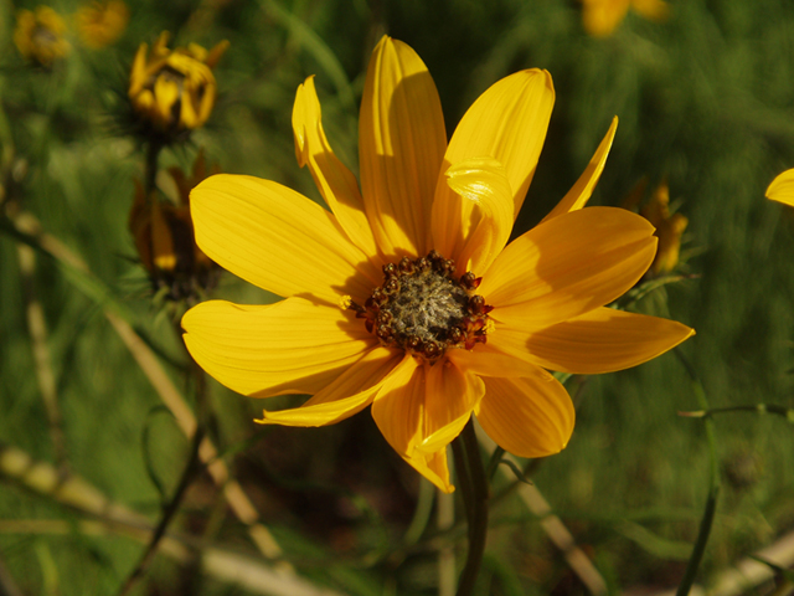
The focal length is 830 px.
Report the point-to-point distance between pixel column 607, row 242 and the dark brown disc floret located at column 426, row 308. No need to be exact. 2 cm.
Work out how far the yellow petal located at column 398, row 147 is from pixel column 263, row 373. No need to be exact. 3 cm.
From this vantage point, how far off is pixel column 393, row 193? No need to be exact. 10 cm.
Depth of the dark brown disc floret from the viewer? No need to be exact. 10 cm.
